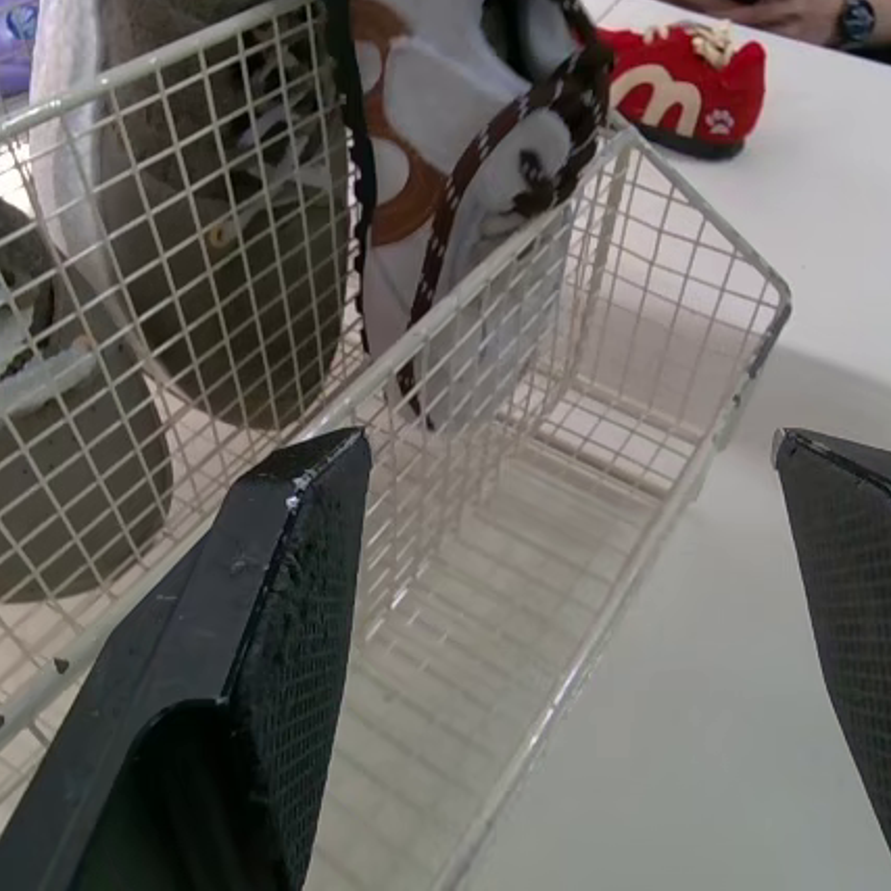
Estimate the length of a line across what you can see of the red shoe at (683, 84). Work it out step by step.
Physical span ≈ 7.9 cm
Edge pixels: (683, 23), (683, 153)
Apparent span = 153 − 23 = 130 px
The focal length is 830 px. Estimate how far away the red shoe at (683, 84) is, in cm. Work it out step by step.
Depth = focal length × physical span ÷ apparent span = 830 × 7.9 ÷ 130 = 50.4 cm
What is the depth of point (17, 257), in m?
0.18
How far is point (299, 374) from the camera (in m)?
0.29
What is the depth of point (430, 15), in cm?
18.2
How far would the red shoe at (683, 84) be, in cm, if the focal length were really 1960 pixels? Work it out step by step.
Depth = focal length × physical span ÷ apparent span = 1960 × 7.9 ÷ 130 = 119.1 cm
